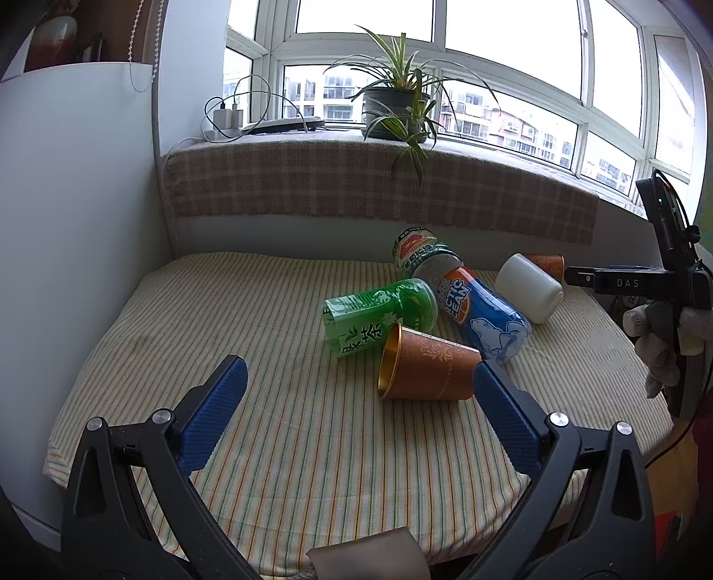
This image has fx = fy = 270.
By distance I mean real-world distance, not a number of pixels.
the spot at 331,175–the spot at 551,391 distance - 45.2 centimeters.
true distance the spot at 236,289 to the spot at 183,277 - 11.3 centimeters.
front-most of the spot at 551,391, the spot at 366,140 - The spot at 551,391.
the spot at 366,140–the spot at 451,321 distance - 33.0 centimeters.
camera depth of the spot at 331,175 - 43.3 centimeters.
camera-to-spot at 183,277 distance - 39.1 centimeters.
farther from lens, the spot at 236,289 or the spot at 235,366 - The spot at 236,289.
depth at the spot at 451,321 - 35.0 centimeters.
